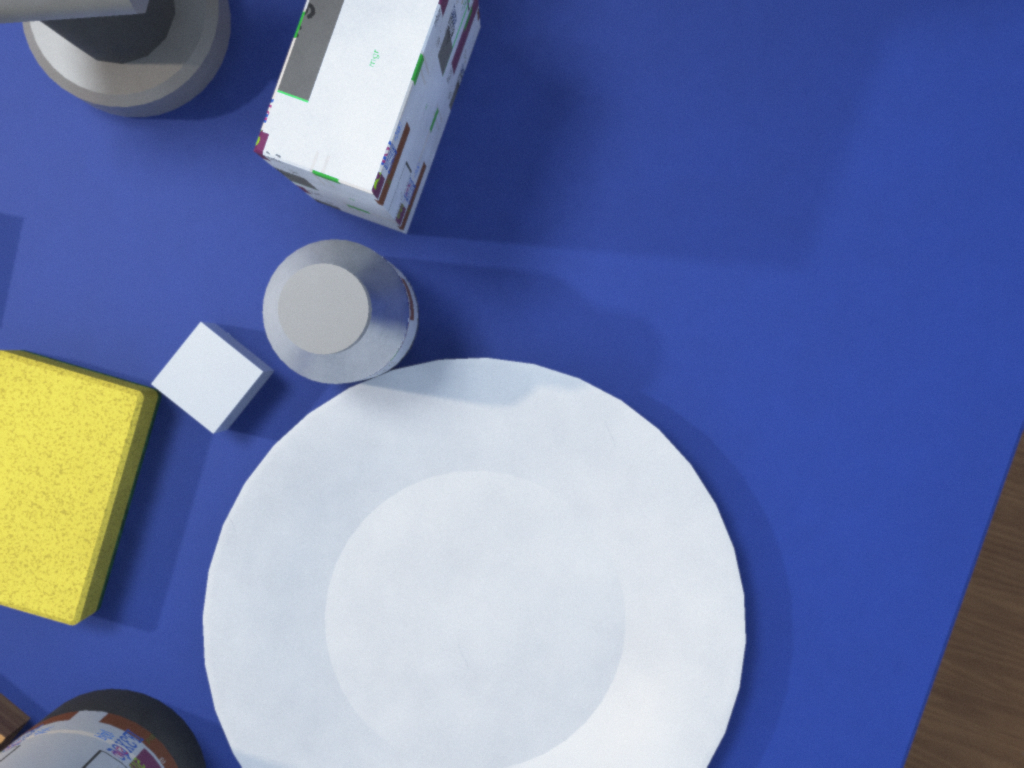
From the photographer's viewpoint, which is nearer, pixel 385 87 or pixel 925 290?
pixel 385 87

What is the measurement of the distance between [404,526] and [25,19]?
0.821 feet

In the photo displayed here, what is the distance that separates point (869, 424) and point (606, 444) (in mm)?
109

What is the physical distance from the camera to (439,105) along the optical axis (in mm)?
588

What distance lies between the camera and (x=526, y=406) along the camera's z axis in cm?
62.8

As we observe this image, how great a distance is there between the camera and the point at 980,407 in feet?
2.118

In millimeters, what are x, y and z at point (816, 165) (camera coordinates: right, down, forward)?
(123, -88, 643)

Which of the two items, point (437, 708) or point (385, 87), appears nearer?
point (385, 87)

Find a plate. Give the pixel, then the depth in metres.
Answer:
(474,584), 0.642 metres

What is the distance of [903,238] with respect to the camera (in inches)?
25.36

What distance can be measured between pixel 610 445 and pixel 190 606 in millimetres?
183

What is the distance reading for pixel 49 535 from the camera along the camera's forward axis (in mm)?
610

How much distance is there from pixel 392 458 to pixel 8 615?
17.0 centimetres

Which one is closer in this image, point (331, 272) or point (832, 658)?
point (331, 272)

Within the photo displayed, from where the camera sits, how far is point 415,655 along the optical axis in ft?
2.108

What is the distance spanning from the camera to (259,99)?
0.642m

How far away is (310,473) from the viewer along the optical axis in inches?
24.76

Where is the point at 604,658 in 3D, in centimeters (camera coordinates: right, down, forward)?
(3.7, 11.1, 64.3)
